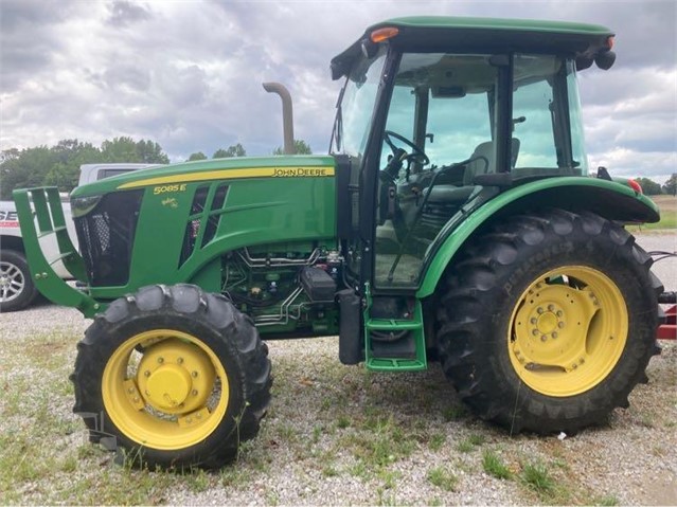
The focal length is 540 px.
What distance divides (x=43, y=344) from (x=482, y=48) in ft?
15.3

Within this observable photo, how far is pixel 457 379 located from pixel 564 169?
1453 millimetres

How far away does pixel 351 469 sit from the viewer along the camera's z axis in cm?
275

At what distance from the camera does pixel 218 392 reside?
3578 mm

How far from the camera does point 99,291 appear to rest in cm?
335

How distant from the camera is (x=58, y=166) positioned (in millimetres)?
23406

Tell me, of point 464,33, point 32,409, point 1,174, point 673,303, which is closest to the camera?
point 464,33

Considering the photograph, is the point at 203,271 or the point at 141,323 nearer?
the point at 141,323

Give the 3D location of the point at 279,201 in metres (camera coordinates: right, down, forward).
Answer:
(-0.36, -0.32, 3.28)

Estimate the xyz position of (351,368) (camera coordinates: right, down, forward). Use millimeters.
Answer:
(100, 912, 4262)

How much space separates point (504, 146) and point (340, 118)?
3.88 feet

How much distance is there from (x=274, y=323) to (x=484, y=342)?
128 centimetres

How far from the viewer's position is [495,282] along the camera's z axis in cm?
296

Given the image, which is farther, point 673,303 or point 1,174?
point 1,174

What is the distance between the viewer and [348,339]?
3146 millimetres

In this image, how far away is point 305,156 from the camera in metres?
3.42

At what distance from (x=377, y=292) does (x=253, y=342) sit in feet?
2.77

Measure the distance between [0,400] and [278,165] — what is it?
2503 mm

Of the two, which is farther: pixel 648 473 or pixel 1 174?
pixel 1 174

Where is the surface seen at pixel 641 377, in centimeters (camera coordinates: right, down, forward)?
(181, 74, 323)

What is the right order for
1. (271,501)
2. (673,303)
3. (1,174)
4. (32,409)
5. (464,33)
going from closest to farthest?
(271,501)
(464,33)
(32,409)
(673,303)
(1,174)

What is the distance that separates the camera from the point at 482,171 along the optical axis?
3.27 metres

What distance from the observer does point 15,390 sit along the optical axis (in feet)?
12.8
